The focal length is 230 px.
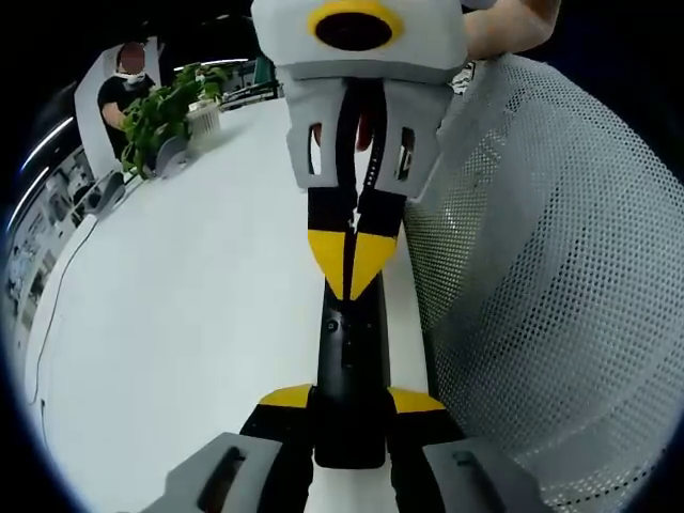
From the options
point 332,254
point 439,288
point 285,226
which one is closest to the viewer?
point 332,254

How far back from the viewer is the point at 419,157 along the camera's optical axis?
3.34 inches

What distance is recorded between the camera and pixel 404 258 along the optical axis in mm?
187

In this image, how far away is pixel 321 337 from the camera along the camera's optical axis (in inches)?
5.30

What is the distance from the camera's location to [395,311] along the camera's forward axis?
15.7 cm

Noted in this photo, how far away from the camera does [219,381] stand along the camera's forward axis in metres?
0.122

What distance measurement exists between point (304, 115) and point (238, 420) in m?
0.172

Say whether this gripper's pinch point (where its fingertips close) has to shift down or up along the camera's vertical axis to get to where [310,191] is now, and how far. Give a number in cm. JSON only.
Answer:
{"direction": "up", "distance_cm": 9.1}

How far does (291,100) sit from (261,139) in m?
0.453

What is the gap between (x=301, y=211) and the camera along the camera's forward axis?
230 millimetres

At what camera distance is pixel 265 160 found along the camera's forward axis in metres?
0.326

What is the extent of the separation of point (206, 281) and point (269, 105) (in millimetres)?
1147

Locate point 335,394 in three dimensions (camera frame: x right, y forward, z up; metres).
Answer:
(-0.011, 0.110, -0.064)

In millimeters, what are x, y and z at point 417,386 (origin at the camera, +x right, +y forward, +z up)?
(39, 124, -67)

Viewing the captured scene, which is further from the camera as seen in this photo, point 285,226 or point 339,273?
point 285,226

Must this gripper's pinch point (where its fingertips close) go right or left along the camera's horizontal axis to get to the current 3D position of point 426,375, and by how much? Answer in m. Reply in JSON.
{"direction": "right", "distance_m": 0.048}

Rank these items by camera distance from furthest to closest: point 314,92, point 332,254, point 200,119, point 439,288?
point 200,119 → point 439,288 → point 332,254 → point 314,92

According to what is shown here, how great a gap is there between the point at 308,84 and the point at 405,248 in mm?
151

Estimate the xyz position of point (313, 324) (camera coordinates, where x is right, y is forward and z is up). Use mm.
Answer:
(-28, 152, -33)

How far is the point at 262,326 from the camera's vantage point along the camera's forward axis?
0.149m

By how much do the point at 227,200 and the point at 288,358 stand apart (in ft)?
0.763

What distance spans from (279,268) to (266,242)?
0.039 meters

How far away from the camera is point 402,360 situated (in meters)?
0.135

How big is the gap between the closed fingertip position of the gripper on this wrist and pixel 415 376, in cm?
4.2

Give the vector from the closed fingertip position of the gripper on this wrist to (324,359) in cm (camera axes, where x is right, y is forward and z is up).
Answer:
(-1.5, 0.0, 0.2)

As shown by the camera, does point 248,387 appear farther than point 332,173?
Yes

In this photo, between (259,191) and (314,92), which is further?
(259,191)
